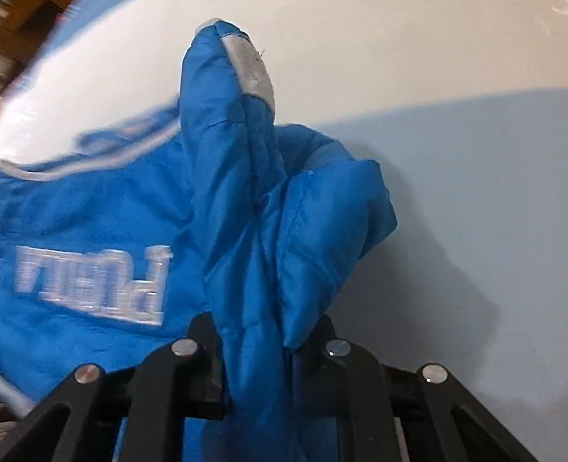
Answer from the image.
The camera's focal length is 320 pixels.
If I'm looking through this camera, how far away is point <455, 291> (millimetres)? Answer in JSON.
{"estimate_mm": 184}
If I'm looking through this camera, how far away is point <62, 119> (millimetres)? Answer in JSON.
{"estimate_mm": 368}
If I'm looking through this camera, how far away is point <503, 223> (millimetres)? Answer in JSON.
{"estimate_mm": 180}
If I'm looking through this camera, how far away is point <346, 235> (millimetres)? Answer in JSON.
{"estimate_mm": 92}
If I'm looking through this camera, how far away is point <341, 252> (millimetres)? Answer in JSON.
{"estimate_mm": 91}
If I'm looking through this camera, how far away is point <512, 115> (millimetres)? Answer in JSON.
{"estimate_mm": 187}
